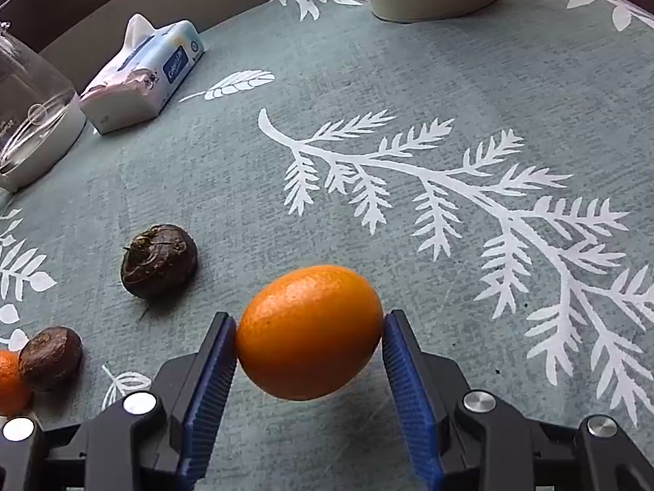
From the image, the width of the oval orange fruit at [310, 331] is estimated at 4.5 centimetres.
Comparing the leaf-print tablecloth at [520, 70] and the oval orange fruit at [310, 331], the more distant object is the leaf-print tablecloth.
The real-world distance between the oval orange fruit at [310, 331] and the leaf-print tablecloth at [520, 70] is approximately 20.4 centimetres.
